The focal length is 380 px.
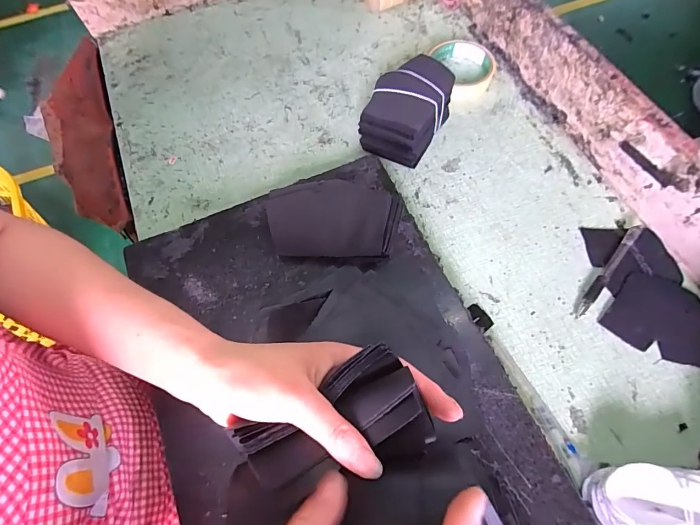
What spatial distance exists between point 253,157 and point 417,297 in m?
0.273

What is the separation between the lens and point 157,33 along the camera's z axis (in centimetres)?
58.5

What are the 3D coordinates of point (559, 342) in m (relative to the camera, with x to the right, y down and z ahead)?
(0.202, 0.078, 0.375)

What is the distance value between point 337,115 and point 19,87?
2.173m

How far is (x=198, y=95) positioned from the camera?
522 millimetres

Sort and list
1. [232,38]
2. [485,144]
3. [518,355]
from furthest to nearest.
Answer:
[232,38] > [485,144] > [518,355]

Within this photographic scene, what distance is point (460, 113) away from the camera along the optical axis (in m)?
0.508

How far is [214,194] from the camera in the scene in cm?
44.8

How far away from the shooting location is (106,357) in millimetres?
248

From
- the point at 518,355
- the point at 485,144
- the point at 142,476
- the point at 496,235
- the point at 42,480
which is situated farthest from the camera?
the point at 485,144

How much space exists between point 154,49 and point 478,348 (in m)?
0.618

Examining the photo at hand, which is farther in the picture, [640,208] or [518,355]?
[640,208]

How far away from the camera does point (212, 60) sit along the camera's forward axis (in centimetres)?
55.7

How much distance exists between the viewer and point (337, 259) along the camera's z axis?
0.384 m

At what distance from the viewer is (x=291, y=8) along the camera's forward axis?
60.3 centimetres

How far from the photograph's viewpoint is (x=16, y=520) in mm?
174

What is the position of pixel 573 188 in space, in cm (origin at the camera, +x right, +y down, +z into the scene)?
(25.7, -8.5, 45.4)

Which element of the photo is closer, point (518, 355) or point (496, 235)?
point (518, 355)

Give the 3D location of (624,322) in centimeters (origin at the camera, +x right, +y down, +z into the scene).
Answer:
(26.8, 6.0, 38.3)

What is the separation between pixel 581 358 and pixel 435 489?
245 millimetres

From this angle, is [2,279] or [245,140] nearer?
[2,279]

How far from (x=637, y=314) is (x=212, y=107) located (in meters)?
0.554

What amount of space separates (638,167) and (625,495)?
31.9 centimetres
